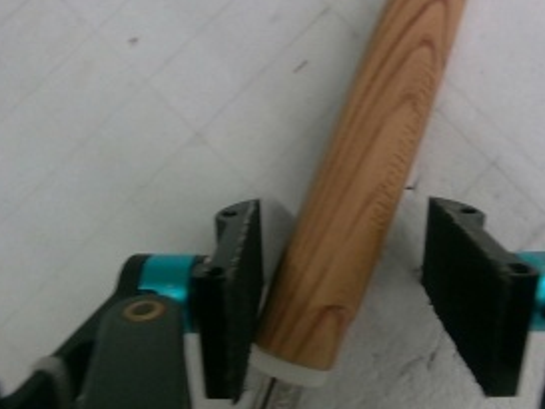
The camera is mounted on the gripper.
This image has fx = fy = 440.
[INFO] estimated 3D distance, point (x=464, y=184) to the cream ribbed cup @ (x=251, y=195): Not found
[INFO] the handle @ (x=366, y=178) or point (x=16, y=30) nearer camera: The handle @ (x=366, y=178)
